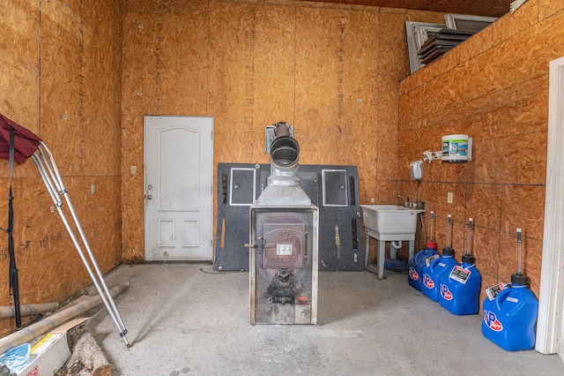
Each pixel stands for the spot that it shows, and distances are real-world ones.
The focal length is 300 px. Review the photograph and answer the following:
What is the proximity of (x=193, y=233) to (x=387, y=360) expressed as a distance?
9.86ft

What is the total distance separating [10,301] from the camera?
7.44 feet

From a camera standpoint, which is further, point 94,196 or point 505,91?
point 94,196

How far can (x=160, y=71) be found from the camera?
4.12 meters

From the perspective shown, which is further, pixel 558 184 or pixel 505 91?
pixel 505 91

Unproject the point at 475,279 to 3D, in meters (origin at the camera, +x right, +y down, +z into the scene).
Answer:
(1.79, 0.84, 2.76)

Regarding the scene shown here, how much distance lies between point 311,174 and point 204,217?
165 cm

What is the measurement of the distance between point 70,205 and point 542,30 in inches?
147

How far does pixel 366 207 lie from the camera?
3.99 metres

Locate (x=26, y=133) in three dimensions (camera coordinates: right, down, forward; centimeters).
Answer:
(-181, -38, 212)

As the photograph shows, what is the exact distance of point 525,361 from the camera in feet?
6.89

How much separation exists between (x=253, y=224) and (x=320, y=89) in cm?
258

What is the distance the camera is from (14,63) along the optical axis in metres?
2.30

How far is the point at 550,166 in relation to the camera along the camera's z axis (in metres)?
2.15

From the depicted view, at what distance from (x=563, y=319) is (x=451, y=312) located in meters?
0.81

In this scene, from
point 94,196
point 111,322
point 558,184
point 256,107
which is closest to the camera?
point 558,184

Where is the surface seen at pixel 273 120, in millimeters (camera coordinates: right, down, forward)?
(-119, -959, 4246)

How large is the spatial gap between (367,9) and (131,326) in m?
4.79

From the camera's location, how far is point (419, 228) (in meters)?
3.82

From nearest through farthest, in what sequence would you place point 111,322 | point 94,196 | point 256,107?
point 111,322 < point 94,196 < point 256,107

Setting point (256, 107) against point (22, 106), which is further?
point (256, 107)

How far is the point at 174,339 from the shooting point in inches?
91.9

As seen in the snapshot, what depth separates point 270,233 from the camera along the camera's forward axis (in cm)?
251
